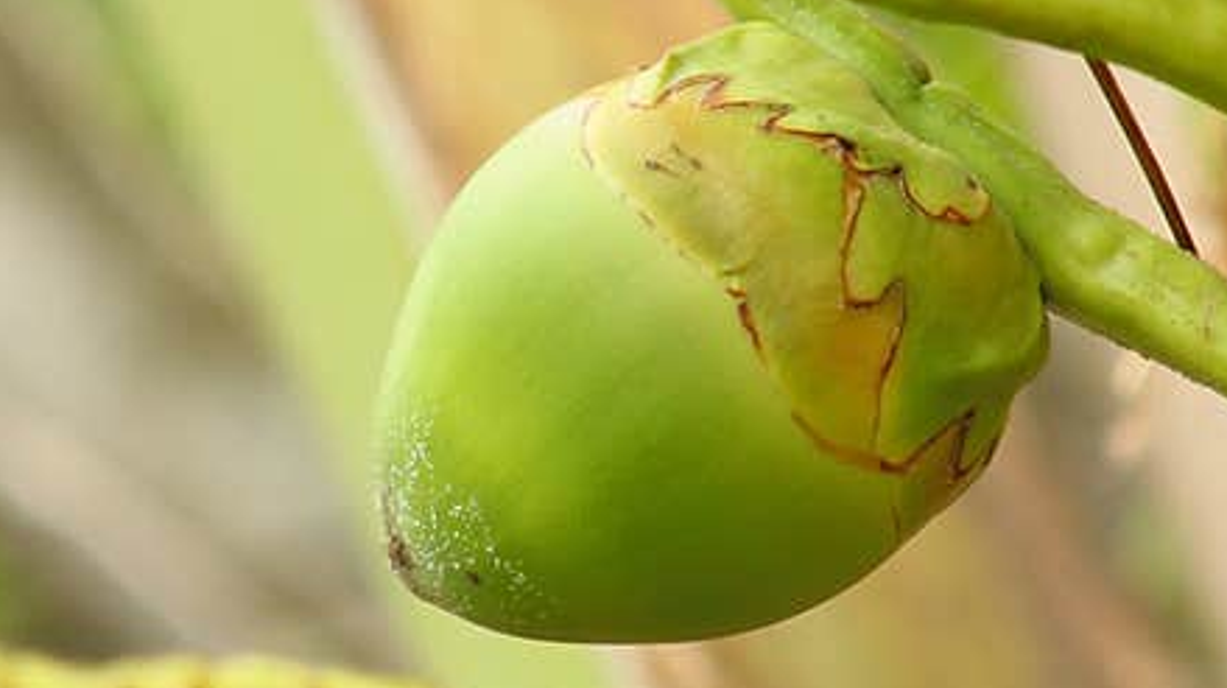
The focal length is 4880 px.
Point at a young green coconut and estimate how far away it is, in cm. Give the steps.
Pixel: (697, 353)
Edge pixels: (389, 549), (971, 180)
Apparent size = √((971 − 389)² + (549 − 180)²) = 689 px
Actual size ≈ 7.0 cm
Distance from the camera = focal length × actual size / apparent size = 4880 × 7.0 / 689 = 49.6 cm
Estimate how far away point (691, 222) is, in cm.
49.4
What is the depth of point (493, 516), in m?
0.51
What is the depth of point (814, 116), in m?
0.49
